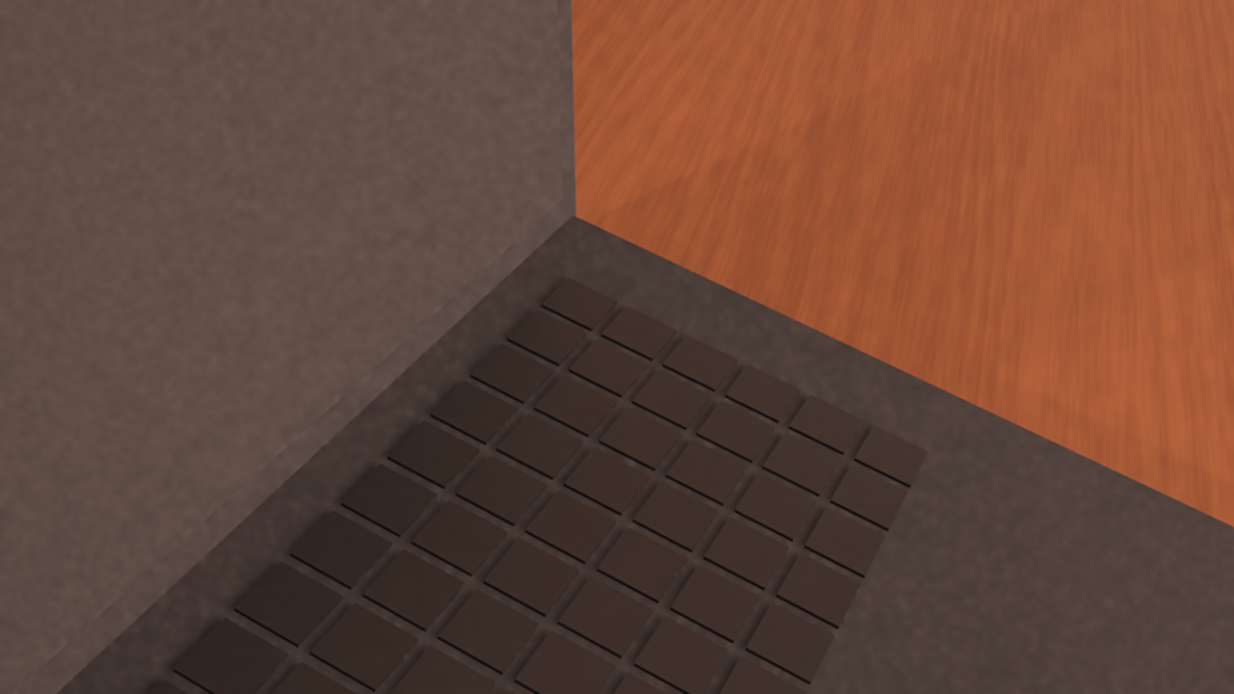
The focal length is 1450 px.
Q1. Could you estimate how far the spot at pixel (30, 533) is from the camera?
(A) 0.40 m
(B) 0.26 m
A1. B

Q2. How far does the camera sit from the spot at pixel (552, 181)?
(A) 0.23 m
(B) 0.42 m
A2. B

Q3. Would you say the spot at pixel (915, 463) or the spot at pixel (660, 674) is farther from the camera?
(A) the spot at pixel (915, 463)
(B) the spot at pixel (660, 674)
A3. A

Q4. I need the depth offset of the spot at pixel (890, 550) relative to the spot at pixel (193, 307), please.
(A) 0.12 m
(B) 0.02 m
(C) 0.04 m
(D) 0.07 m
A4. D

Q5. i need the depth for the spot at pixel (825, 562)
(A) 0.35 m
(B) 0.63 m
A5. A

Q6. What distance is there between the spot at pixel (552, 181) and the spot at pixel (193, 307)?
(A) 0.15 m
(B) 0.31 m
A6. A

